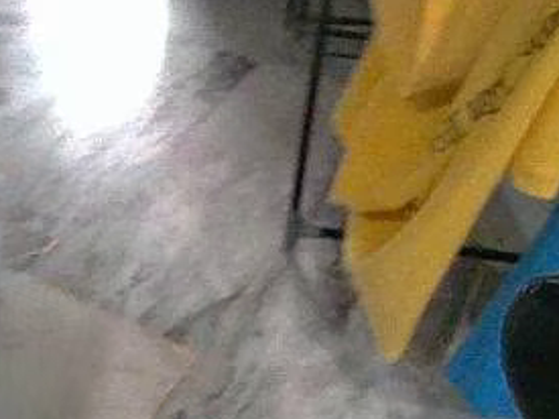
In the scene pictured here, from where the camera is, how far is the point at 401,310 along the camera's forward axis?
0.88 m

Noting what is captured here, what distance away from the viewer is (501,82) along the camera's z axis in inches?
26.44

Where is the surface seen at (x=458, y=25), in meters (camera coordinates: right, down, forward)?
(0.145, -0.150, 0.705)

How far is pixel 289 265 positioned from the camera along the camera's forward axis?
1288 mm

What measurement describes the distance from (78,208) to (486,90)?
817 millimetres

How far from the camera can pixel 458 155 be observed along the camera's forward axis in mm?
721

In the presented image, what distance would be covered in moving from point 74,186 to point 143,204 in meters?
0.13

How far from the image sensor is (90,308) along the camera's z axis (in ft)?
3.78

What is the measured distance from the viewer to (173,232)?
1.31m

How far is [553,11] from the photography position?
619mm

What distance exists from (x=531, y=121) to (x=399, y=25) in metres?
0.19

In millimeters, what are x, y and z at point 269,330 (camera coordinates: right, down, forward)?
(-16, 172, 1171)

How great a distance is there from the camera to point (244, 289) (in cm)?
123.0

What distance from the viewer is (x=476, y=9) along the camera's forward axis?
0.69 metres

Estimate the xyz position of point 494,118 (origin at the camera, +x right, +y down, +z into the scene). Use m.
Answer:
(0.167, -0.070, 0.673)

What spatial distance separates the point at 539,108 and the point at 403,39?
0.18 meters
